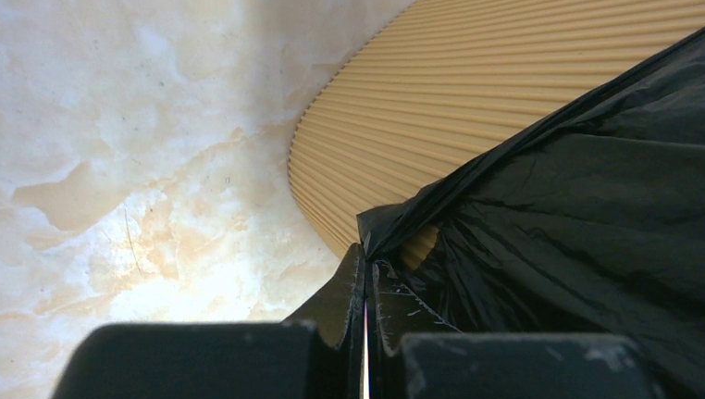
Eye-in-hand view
Of the spot at <307, 119> and the spot at <55, 115>, the more distant from the viewpoint is the spot at <307, 119>.
The distance between the lens and the spot at <279, 49> is 21 centimetres.
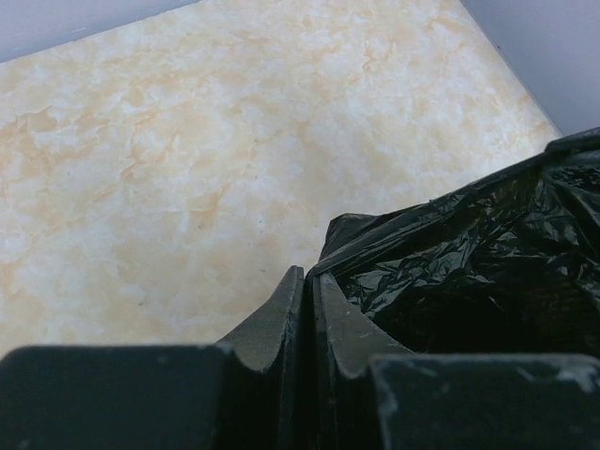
Of the spot at <11, 411> and the spot at <175, 283>, the more distant from the viewpoint is the spot at <175, 283>.
The distance between the lens and the spot at <14, 187> is 41 centimetres.
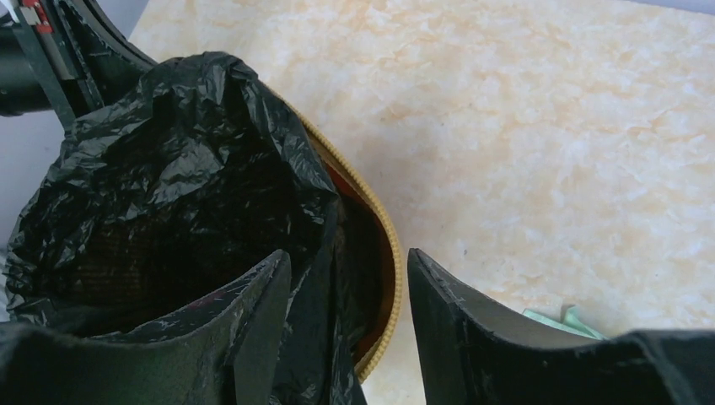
Of the spot at <521, 33> and the spot at <695, 143>, the more distant from the viewpoint is the spot at <521, 33>.
The distance between the lens and the spot at <213, 170> is 27 centimetres.
